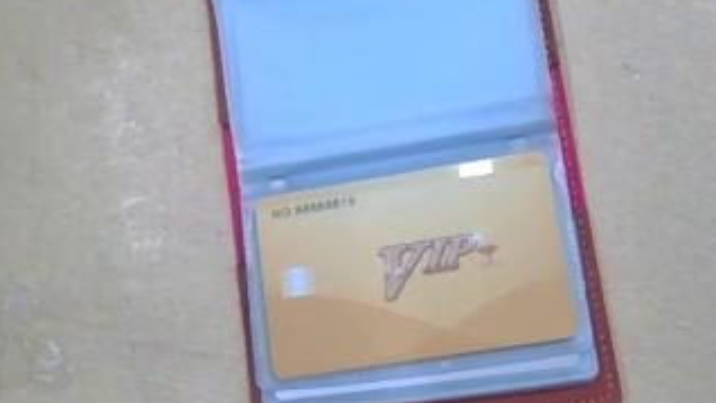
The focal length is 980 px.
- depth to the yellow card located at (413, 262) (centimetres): 28
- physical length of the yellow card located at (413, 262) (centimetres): 9
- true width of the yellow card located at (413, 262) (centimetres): 5
